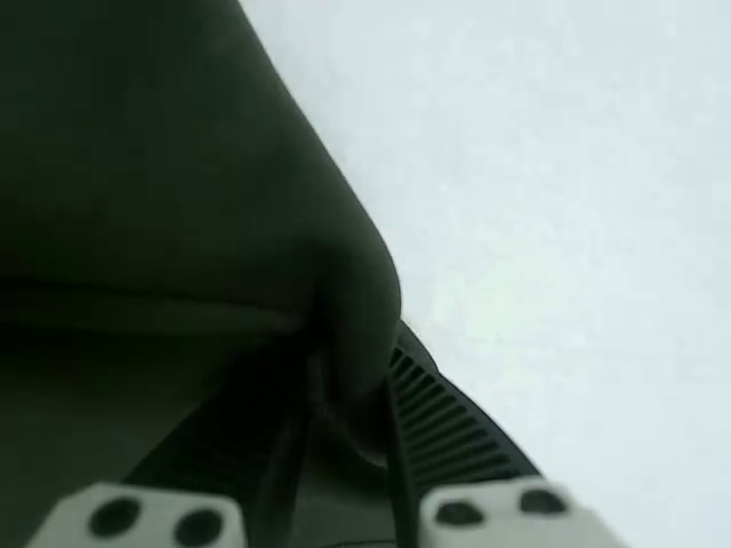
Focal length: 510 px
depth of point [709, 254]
13.9 cm.
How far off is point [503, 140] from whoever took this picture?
12.4 cm.
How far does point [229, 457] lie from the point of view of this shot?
8.8 cm.
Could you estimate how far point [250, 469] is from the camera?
8.6 cm.
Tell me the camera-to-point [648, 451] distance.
15.6 cm.
